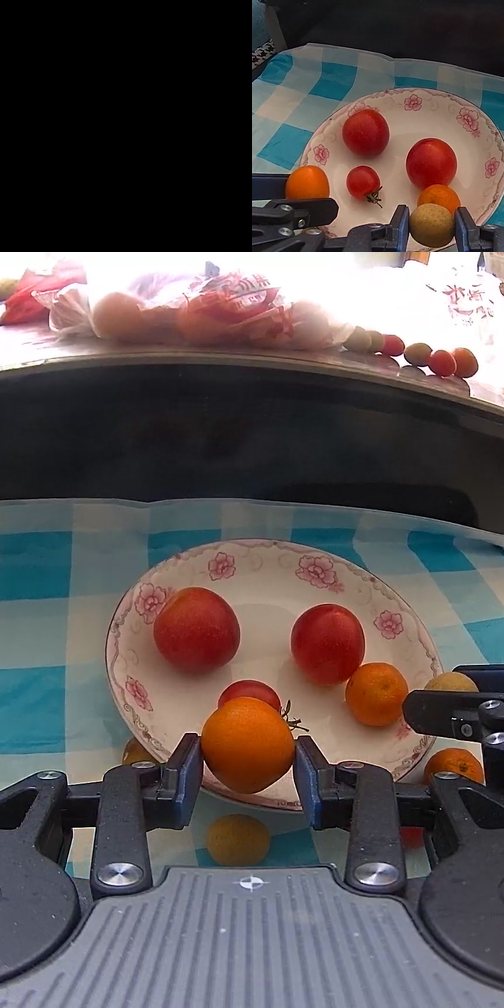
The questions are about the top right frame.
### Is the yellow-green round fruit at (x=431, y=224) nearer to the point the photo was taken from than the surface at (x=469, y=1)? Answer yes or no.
Yes.

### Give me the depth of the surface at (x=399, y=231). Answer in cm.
Approx. 10.4 centimeters.

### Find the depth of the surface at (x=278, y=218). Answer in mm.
Approx. 131 millimeters.

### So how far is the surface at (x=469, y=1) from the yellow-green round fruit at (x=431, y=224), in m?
Approx. 0.218 meters.

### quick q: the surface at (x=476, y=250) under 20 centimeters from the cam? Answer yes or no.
Yes.

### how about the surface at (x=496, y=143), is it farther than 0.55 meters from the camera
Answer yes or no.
No.

